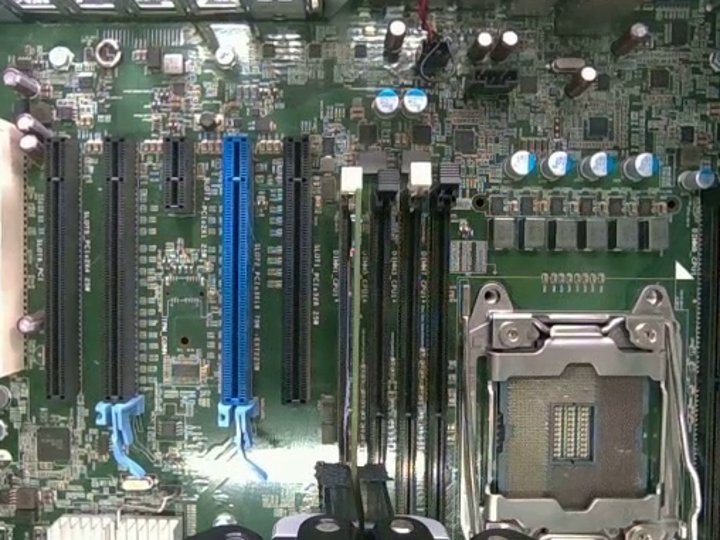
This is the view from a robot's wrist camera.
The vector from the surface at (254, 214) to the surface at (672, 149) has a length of 14.8 cm.
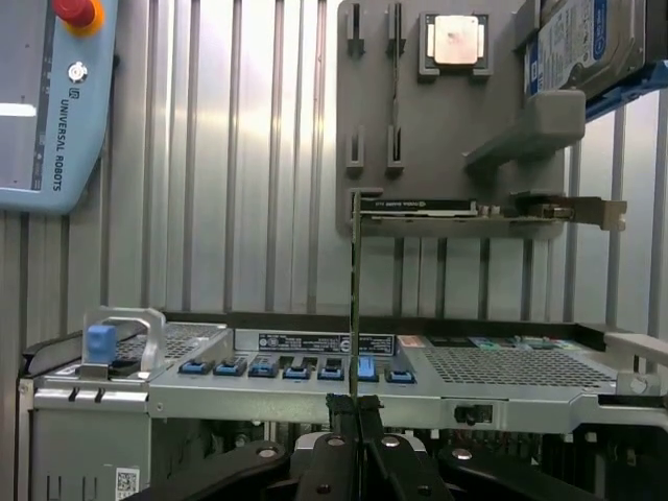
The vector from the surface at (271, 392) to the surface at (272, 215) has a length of 20.1 cm.
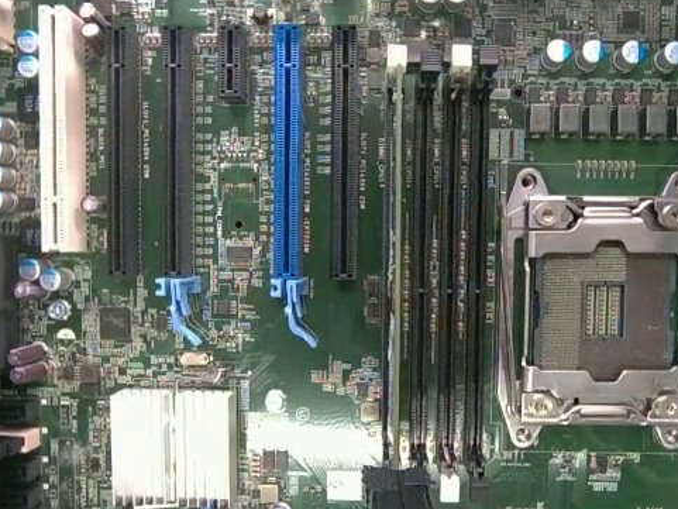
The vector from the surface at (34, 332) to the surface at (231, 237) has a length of 8.5 cm.
